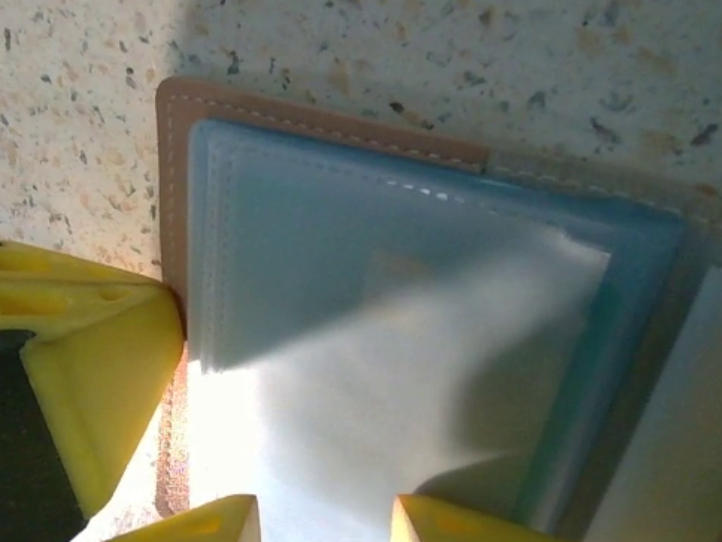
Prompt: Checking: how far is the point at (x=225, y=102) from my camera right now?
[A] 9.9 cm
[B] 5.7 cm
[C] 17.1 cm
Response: A

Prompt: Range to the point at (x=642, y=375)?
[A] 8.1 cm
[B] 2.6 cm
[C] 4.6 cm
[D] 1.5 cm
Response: A

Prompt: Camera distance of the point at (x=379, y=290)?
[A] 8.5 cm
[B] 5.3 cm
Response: A

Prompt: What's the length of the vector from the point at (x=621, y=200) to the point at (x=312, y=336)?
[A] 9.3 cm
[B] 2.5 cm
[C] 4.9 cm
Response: C

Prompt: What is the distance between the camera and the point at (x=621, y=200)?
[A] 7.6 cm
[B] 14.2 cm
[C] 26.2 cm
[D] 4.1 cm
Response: A

